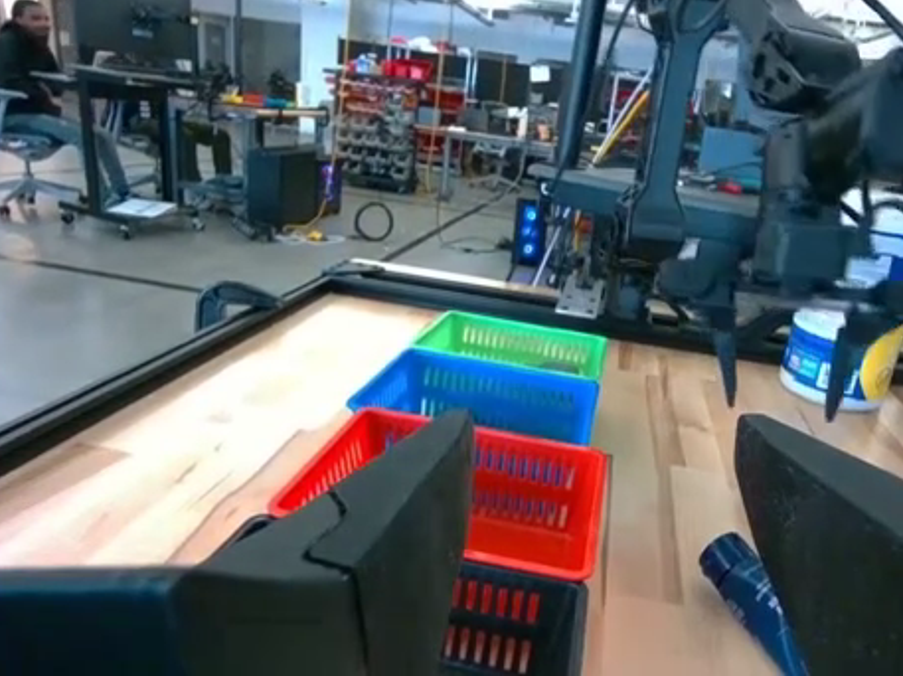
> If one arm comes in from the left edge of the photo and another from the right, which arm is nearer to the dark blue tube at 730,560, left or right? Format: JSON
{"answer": "right"}
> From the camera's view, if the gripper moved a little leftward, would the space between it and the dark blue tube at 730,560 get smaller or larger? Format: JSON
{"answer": "larger"}
